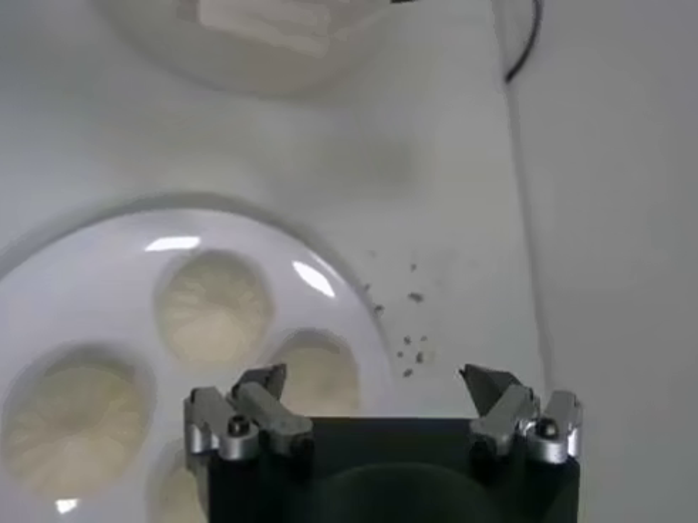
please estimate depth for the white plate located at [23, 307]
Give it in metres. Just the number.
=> 0.305
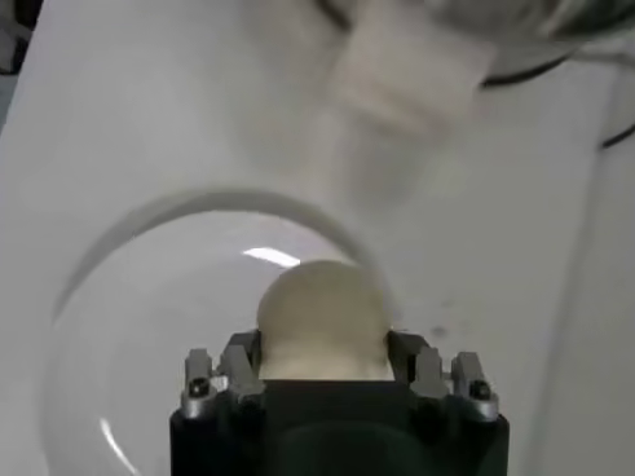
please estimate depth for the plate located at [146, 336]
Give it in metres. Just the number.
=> 0.353
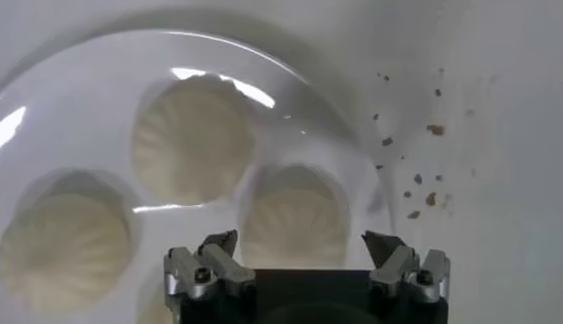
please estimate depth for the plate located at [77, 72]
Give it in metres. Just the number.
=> 0.230
